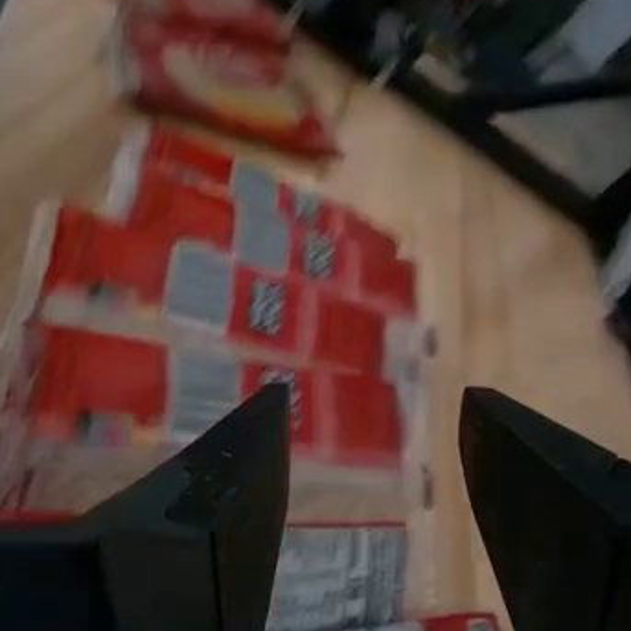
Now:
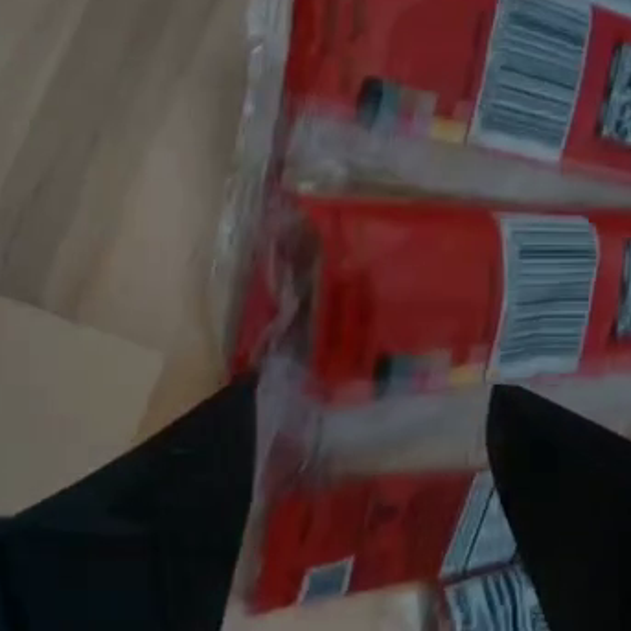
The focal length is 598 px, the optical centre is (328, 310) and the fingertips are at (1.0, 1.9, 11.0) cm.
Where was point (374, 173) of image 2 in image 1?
[98, 326]
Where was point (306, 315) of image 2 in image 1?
[33, 389]
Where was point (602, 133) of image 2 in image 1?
[250, 325]
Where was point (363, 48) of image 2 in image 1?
[93, 262]
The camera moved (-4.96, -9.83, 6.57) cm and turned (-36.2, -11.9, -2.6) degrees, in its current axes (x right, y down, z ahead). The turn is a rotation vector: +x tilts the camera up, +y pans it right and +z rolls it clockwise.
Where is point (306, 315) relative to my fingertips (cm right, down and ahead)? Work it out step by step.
Same point in image 1: (33, 389)
Lens distortion: small
With the camera's turn undone = (33, 389) rotated by (36.2, 11.9, 2.6) degrees = (157, -21)
Parallax in y = -21 - 315 = -336 px
Pixels from centre = -21 - 310 = -331 px
Depth = (focal length * move down - pixels from centre * move ahead) / parallax = (598 * (-9.83) - (-331) * 6.57) / (-336) = (-5878.34 - (-2174.67)) / (-336) = -3703.67 / (-336) = 11.0 cm
Right of the camera = (x - centre x) * depth / focal length = (306 - 328) * 11.0 / 598 = -0.4 cm
Down from the camera = (y - centre y) * depth / focal length = (315 - 310) * 11.0 / 598 = 0.1 cm
Offset = (right, down, depth) - fingertips = (-0.4, 0.1, 11.0) - (1.0, 1.9, 11.0) = (-1.4, -1.8, 0.0) cm
Is that point where the fingertips would close? maybe
